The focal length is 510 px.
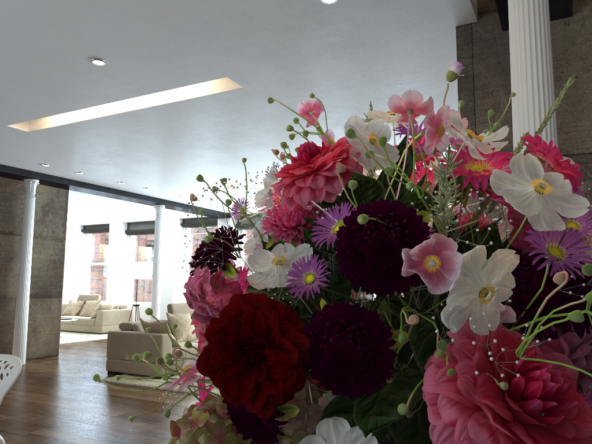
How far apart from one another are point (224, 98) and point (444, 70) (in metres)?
2.01

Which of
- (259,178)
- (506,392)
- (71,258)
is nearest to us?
(506,392)

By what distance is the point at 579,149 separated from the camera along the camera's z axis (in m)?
3.04

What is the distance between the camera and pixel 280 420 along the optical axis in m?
0.59

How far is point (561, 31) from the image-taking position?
3.16 m

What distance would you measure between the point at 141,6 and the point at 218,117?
217 cm

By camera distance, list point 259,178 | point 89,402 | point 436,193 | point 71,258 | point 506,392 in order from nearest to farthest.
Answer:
1. point 506,392
2. point 436,193
3. point 89,402
4. point 259,178
5. point 71,258

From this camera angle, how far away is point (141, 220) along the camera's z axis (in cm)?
1432

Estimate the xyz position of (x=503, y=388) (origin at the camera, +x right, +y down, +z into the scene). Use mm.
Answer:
(138, 111, 342)

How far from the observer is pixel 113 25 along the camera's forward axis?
3495mm

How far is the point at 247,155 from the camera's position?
7.01 metres

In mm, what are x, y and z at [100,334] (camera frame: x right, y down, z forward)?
(-4728, 2725, 12424)

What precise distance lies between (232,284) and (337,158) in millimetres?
163

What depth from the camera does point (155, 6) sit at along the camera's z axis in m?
3.24

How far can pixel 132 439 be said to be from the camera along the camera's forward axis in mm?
4158

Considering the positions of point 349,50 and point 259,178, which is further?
point 259,178

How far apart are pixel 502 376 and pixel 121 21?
12.0 ft

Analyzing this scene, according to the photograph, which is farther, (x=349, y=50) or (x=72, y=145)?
(x=72, y=145)

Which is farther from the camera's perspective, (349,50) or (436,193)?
(349,50)

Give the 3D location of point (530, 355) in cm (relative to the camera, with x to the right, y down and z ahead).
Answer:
(17, 10, 37)

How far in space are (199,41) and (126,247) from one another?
39.4 feet

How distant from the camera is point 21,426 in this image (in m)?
4.50

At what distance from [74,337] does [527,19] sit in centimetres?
1187
